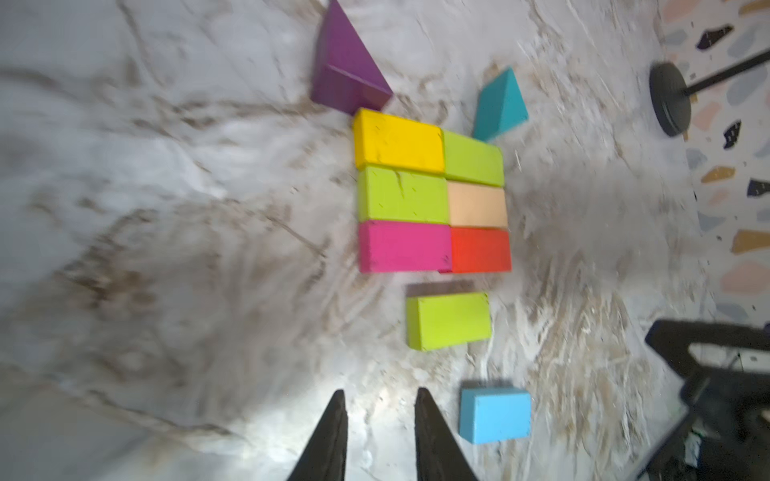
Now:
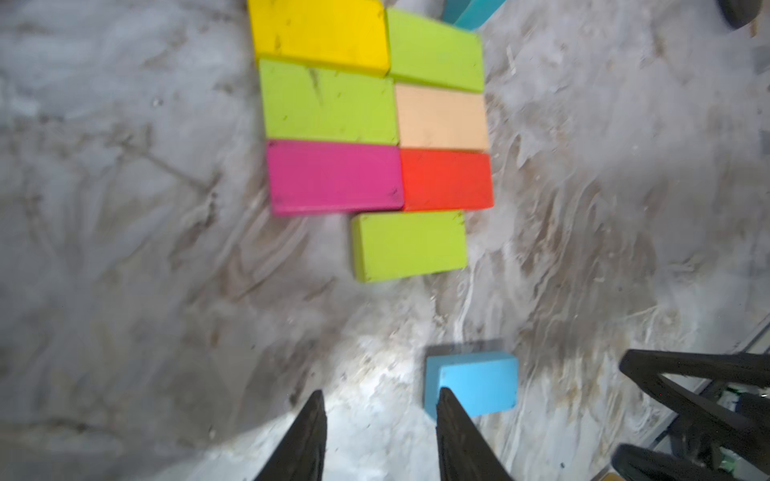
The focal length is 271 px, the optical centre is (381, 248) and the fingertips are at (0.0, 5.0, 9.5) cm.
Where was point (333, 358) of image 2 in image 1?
[395, 386]
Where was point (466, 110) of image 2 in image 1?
[493, 200]
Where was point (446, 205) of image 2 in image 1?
[479, 268]
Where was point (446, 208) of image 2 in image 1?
[479, 271]
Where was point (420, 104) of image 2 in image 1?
[463, 195]
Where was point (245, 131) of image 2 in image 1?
[346, 210]
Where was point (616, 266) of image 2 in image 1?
[598, 320]
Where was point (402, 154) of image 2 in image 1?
[452, 230]
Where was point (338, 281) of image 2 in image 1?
[401, 324]
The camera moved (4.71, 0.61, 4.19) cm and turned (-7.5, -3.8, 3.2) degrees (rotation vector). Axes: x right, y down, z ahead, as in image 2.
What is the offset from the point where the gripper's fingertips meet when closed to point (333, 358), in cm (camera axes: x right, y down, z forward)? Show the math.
Match in image 1: (395, 386)
Lens distortion: small
Without the rotation = (395, 386) rotated by (7.5, 3.8, -3.2) degrees = (418, 343)
Parallax in x = 418 − 333 = 85 px
Pixels from centre = 418 − 381 = 37 px
Depth = (focal length × move right − pixels from centre × move ahead) ÷ parallax = (271 × 4.71 − 37 × 4.19) ÷ 85 = (1276.41 − 155.03) ÷ 85 = 1121.38 ÷ 85 = 13.2 cm
Right of the camera ≈ -2.3 cm
Down from the camera ≈ 5.0 cm
From the fingertips = (right, down, depth) − fingertips = (-2.3, 5.0, 13.2) − (0.0, 5.0, 9.5) = (-2.3, 0.0, 3.7) cm
Between the fingers? no
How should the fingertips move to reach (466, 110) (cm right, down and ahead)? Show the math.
Match in image 1: (493, 200)
Lens distortion: small
Without the rotation = (493, 200) rotated by (7.5, 3.8, -3.2) degrees = (515, 153)
Parallax in x = 515 − 466 = 49 px
Pixels from centre = 515 − 381 = 134 px
Depth = (focal length × move right − pixels from centre × move ahead) ÷ parallax = (271 × 4.71 − 134 × 4.19) ÷ 49 = (1276.41 − 561.46) ÷ 49 = 714.95 ÷ 49 = 14.6 cm
Right of the camera ≈ 4.6 cm
Down from the camera ≈ -7.0 cm
From the fingertips = (right, down, depth) − fingertips = (4.6, -7.0, 14.6) − (0.0, 5.0, 9.5) = (4.6, -12.0, 5.1) cm
Between the fingers? no
